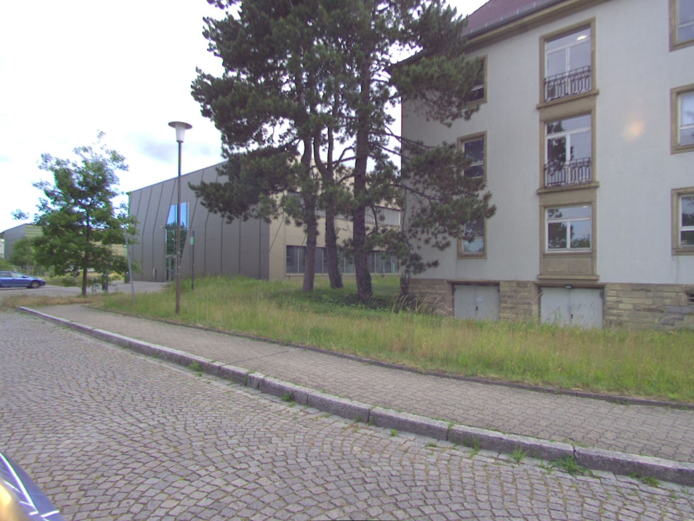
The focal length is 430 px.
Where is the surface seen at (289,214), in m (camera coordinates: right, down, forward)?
(-1.83, -1.42, 13.85)

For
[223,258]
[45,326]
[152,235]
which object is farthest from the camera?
[152,235]

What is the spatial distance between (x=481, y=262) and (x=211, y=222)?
2497 cm

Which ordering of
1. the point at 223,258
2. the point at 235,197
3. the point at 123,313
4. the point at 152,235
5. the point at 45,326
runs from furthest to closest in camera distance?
the point at 152,235
the point at 223,258
the point at 235,197
the point at 123,313
the point at 45,326

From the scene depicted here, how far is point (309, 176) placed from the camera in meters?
15.4

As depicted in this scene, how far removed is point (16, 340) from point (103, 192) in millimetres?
12947

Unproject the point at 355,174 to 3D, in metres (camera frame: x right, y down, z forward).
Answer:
(0.33, -3.15, 16.42)

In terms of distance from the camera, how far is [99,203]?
2096 centimetres

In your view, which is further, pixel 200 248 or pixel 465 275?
pixel 200 248

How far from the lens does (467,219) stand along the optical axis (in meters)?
14.4

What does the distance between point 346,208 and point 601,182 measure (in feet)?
33.0

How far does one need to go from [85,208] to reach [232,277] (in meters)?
9.91

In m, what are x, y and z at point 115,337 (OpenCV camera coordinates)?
(-5.13, 1.65, 9.76)

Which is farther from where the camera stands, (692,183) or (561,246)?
(561,246)

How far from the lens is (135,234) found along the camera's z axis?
20750 mm

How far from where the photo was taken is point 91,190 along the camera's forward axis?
68.4 ft

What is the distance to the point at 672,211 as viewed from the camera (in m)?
14.7

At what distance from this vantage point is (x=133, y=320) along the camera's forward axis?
12508 millimetres

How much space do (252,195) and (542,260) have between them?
11.9 meters

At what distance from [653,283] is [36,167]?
85.9 feet

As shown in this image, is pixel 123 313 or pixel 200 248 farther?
pixel 200 248

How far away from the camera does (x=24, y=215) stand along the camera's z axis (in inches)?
760

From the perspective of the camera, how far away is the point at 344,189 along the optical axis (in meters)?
14.3
